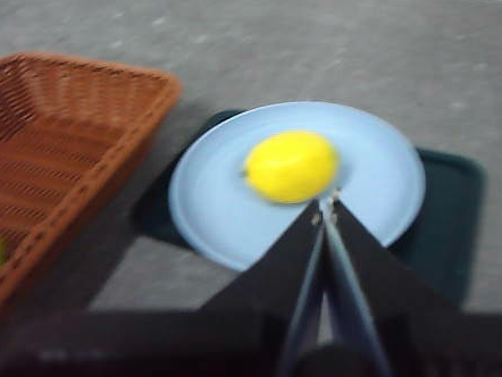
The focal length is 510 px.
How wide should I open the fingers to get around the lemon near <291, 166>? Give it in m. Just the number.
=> 0.073
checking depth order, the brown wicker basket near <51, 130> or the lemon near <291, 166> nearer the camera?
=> lemon
